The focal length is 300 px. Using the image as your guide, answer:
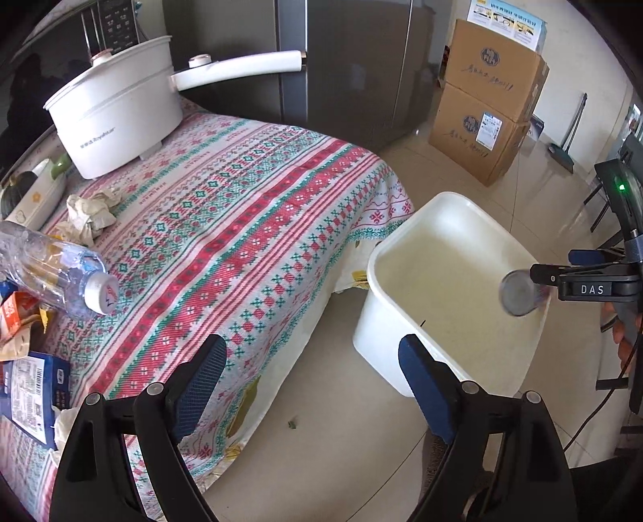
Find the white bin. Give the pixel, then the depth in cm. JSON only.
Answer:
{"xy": [374, 257], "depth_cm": 24.3}

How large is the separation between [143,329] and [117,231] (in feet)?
0.436

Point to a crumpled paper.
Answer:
(89, 209)

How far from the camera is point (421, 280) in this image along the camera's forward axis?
45.0 centimetres

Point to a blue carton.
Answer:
[32,386]

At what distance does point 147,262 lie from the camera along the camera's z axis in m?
0.181

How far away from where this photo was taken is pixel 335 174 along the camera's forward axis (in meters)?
0.233

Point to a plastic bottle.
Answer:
[52, 273]

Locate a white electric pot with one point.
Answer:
[113,117]

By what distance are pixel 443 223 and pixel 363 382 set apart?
310mm

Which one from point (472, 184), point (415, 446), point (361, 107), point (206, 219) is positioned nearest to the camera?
point (206, 219)

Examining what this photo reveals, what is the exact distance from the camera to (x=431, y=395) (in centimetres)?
6.7

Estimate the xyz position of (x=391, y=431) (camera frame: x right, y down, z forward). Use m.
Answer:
(0.143, 0.295, 0.371)

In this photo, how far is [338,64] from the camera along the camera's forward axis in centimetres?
34.9

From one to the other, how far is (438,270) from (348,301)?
0.192 metres

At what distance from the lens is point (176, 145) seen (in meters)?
0.291

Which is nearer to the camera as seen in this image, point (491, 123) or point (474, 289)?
point (474, 289)

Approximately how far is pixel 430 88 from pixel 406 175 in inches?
18.92

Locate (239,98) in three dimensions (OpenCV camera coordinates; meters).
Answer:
(-0.175, -0.408, 0.459)

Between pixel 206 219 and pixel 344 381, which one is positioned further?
pixel 344 381

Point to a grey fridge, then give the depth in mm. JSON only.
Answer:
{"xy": [354, 60], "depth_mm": 367}

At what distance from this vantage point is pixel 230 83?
0.436 metres

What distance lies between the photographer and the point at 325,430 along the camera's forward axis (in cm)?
37.4
